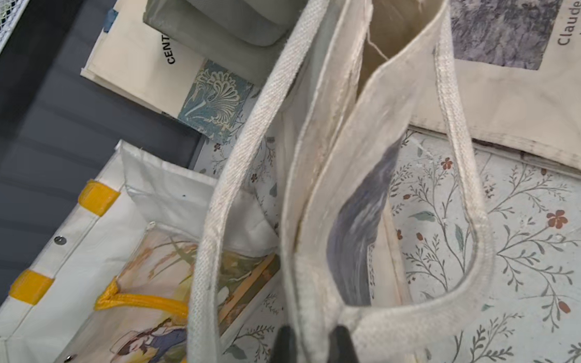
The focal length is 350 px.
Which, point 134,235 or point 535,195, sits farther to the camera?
point 134,235

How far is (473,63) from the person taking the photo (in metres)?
0.430

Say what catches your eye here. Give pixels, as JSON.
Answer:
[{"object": "bag", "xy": [351, 80]}]

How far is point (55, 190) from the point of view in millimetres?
568

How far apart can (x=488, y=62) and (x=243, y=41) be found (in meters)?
0.315

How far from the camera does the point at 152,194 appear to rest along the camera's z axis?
409 millimetres

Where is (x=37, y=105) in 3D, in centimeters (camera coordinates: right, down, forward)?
(-36.6, -10.5, 52.1)

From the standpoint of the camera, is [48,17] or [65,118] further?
[65,118]

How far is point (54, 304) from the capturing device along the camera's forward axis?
0.479 metres

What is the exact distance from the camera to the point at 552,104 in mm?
366

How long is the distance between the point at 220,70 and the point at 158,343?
42.4cm

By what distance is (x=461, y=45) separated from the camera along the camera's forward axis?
0.445m

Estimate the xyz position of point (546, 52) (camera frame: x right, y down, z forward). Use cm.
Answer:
(30.2, -14.3, 38.2)

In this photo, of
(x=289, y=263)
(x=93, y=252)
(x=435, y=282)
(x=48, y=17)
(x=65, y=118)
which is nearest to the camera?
(x=289, y=263)

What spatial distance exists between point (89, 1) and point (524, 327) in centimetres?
69.6

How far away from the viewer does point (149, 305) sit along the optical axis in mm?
381

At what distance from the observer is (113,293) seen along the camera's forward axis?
1.144ft

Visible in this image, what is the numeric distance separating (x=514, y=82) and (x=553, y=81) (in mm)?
39
